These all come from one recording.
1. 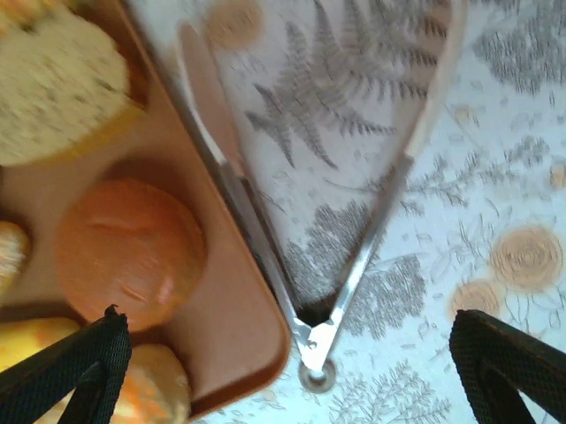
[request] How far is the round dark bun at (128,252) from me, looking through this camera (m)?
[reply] 0.191 metres
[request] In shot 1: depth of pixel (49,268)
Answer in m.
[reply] 0.253 metres
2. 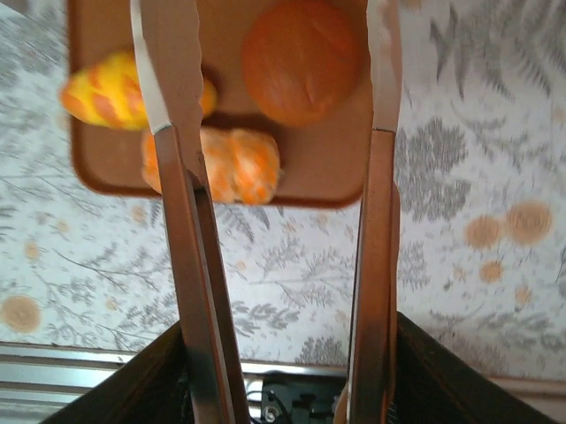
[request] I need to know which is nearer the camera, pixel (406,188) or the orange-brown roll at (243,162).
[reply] the orange-brown roll at (243,162)
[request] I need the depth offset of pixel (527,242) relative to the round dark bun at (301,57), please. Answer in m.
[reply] 0.065 metres
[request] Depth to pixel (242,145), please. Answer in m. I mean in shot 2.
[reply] 0.263 metres
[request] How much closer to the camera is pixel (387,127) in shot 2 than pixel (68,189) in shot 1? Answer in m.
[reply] 0.164 metres
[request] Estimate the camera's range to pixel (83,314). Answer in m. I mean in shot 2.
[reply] 0.340 metres
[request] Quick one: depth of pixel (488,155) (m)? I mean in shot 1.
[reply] 0.205 metres
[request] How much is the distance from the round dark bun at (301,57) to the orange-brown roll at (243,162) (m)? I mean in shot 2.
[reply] 0.086 metres
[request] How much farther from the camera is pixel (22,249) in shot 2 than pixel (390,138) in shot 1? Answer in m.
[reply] 0.118 metres
